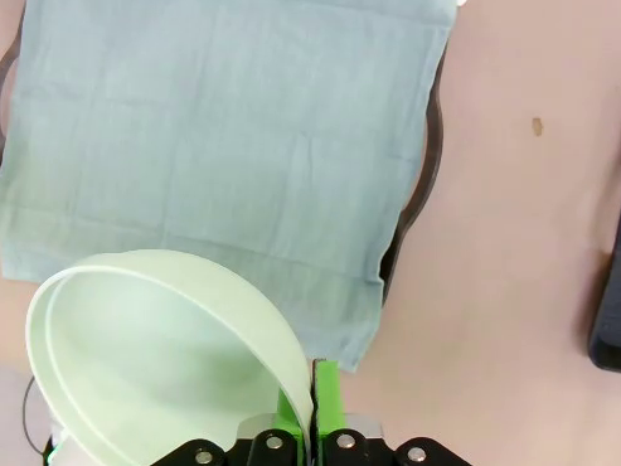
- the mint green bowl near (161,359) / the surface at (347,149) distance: 251 mm
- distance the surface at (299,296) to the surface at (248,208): 85 mm
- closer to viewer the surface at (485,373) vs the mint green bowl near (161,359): the mint green bowl near (161,359)
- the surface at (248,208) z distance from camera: 382 mm
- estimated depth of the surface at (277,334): 124 mm
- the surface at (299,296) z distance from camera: 379 mm
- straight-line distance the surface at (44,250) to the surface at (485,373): 446 mm
